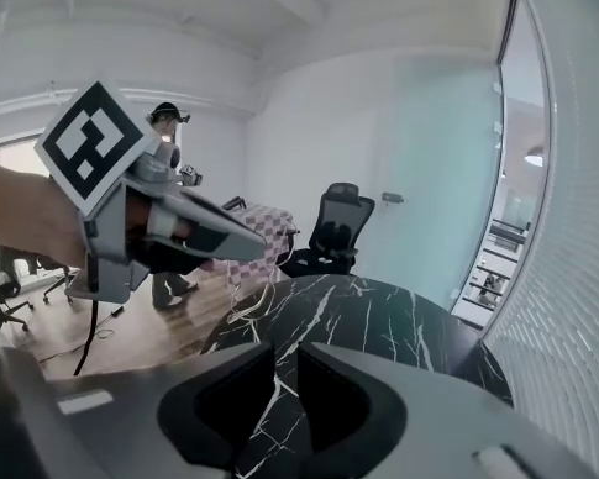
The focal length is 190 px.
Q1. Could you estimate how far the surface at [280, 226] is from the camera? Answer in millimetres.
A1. About 1701 mm from the camera.

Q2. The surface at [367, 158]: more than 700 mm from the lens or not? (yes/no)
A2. yes

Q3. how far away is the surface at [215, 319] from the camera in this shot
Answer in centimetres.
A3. Looks like 140.9 cm.

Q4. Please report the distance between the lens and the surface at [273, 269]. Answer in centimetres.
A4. 182.8 cm, roughly.

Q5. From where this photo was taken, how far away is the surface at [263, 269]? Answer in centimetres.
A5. Its depth is about 173.9 cm.

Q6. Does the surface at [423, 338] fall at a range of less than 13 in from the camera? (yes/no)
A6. no

